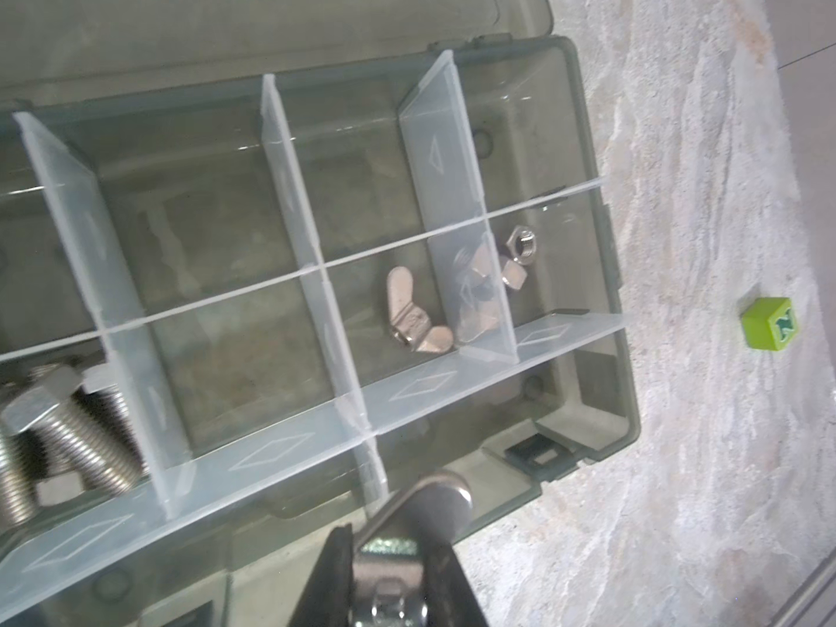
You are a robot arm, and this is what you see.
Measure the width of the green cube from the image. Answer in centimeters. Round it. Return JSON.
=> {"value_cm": 4}
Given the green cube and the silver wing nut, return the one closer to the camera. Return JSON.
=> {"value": "silver wing nut"}
